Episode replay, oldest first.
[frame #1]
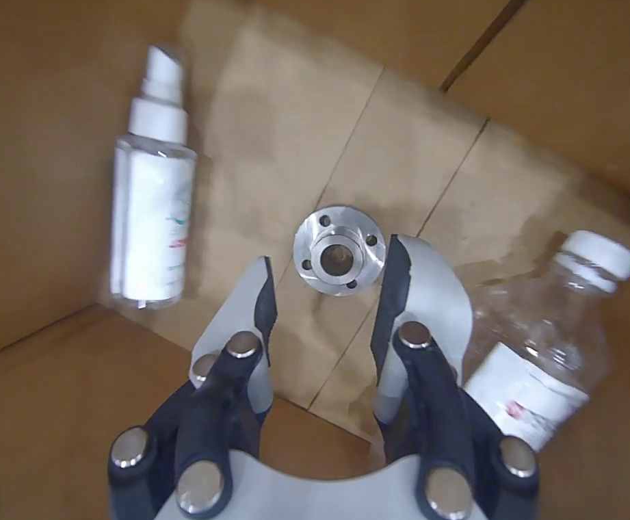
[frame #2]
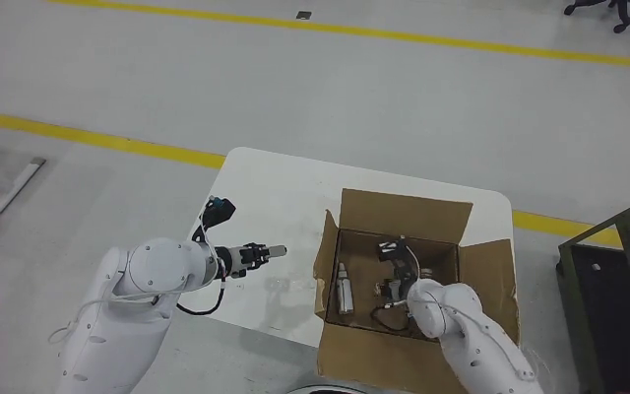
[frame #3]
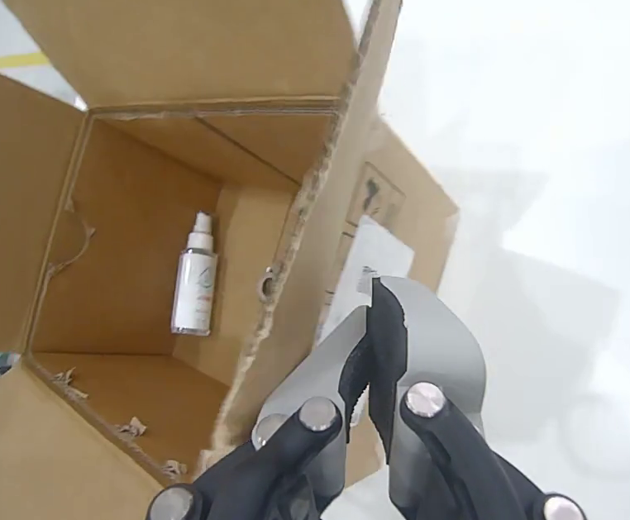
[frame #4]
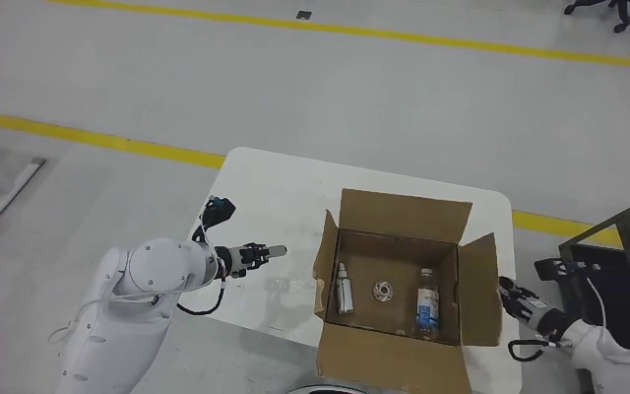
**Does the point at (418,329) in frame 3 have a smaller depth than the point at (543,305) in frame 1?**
Yes.

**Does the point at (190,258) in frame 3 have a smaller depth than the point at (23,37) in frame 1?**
No.

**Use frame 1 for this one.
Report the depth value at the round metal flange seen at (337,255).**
7.7 inches.

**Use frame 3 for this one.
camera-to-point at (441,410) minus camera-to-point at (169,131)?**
-11.3 inches.

